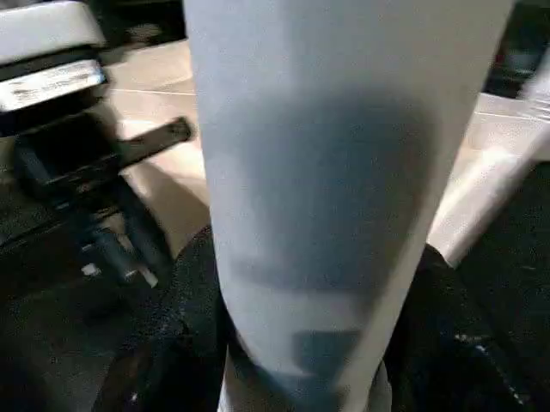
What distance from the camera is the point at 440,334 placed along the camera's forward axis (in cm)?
6.5

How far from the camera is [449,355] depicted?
2.50 inches

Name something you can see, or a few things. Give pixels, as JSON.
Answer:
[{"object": "tube", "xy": [334, 172]}]

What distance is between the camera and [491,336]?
0.062 m
